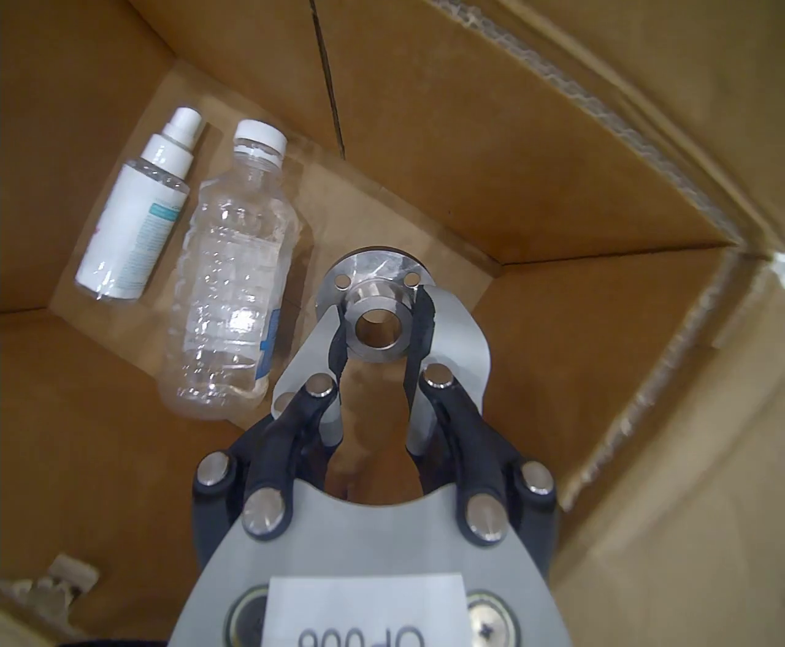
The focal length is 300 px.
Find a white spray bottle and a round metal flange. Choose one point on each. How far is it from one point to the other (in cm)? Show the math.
White spray bottle: pixel (140, 226), depth ≈ 18.3 cm
Round metal flange: pixel (373, 299), depth ≈ 12.5 cm
Difference across the image ≈ 15.9 cm
Depth difference = 18.3 − 12.5 = 5.8 cm
Distance = √(difference across the image² + depth difference²) = √(15.9² + 5.8²) = 16.9 cm
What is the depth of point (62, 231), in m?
0.20
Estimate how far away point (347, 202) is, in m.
0.21
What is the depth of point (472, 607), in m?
0.05
